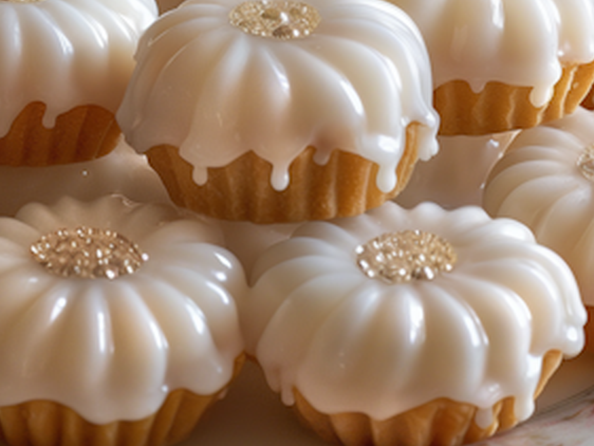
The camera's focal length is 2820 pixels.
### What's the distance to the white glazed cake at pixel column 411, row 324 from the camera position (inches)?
21.0in

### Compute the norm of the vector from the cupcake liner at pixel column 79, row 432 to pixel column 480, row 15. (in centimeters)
11.8cm

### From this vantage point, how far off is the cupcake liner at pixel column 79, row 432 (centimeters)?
53.5cm

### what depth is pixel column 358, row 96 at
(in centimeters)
54.9cm

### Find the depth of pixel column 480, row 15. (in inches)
22.5in

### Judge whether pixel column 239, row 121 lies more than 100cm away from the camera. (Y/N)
N

